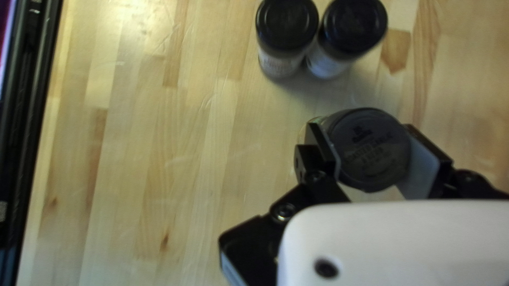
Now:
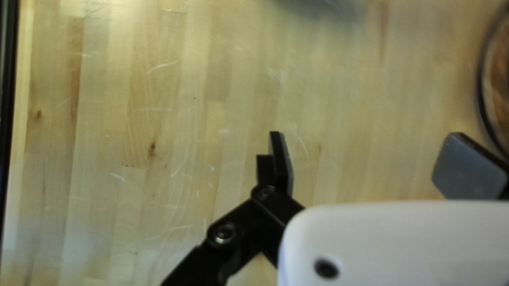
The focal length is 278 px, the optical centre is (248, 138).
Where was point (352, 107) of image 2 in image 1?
hidden
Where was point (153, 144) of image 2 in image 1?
[166, 237]
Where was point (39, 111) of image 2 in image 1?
[55, 198]
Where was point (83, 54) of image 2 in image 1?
[104, 144]
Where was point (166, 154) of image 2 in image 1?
[179, 248]
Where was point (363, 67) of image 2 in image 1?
hidden
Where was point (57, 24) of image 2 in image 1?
[81, 113]
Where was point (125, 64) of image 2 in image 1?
[144, 155]
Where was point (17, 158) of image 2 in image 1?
[29, 243]
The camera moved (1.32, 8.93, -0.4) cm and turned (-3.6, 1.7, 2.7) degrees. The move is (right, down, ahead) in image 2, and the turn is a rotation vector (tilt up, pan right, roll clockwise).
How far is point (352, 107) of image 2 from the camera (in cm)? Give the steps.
In image 1: hidden, so can't triangulate
Depth ≈ 32.0 cm
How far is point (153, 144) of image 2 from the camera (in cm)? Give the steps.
In image 1: (166, 237)
Lens distortion: small
With the camera's turn undone = (166, 237) rotated by (3.6, -1.7, -2.7) degrees = (163, 222)
Shift in y = 222 - 144 = 78 px
Pixels from centre = 222 - 138 = 84 px
Depth = (focal length · move down - pixels from centre · move ahead) / shift = (278 · 8.93 - 84 · (-0.4)) / 78 = (2482.54 - (-33.6)) / 78 = 2516.14 / 78 = 32.3 cm
